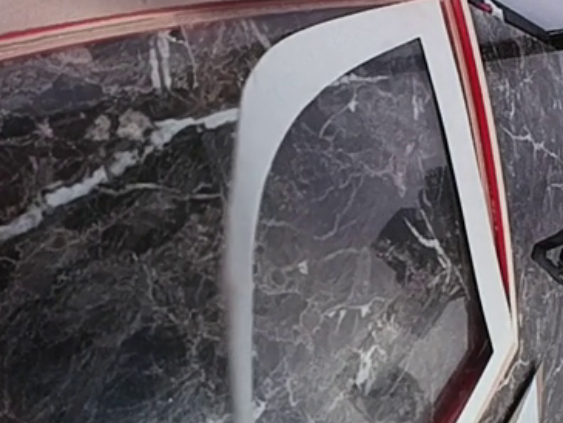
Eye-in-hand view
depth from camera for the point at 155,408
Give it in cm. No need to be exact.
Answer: 18
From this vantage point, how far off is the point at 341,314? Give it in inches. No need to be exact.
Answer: 11
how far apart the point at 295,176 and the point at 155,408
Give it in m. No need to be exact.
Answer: 0.12
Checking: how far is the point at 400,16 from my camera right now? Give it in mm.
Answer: 325
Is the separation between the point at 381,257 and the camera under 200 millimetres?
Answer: no
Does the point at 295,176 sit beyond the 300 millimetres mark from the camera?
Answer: no
